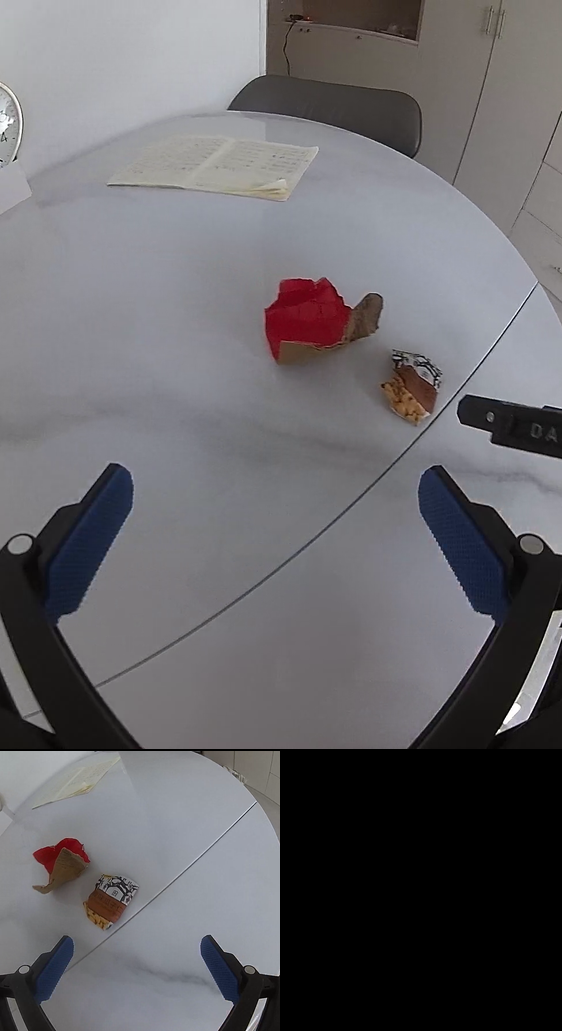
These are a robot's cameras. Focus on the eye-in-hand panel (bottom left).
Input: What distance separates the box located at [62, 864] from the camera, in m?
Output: It's 0.175 m away.
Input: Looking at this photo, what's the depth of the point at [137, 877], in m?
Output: Close to 0.192 m.
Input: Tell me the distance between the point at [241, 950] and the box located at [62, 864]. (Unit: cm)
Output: Best guess: 22.7 cm.
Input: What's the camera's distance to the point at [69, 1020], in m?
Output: Roughly 0.143 m from the viewpoint.
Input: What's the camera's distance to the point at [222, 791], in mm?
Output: About 209 mm from the camera.
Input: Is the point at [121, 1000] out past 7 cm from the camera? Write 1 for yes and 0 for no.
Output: 1
